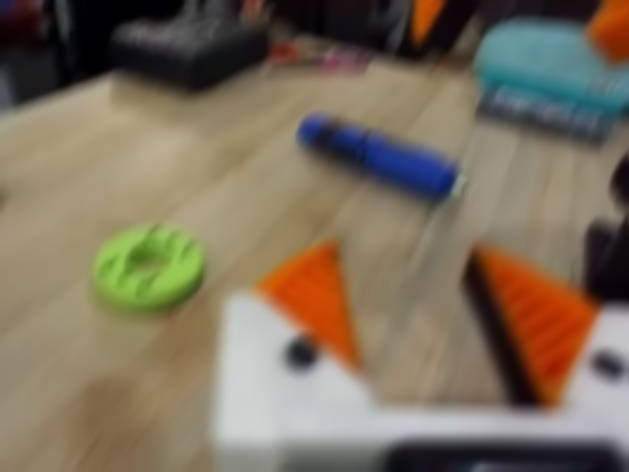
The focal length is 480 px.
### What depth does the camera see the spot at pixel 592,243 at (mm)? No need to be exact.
497 millimeters

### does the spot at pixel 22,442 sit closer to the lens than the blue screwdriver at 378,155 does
yes

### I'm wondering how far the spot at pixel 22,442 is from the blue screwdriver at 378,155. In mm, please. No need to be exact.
433 millimeters

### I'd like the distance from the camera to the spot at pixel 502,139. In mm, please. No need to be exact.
722 millimeters

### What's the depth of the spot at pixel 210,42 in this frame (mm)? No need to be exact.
729 millimeters

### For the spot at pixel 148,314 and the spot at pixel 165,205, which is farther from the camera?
the spot at pixel 165,205

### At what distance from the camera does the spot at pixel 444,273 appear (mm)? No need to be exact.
456 millimeters

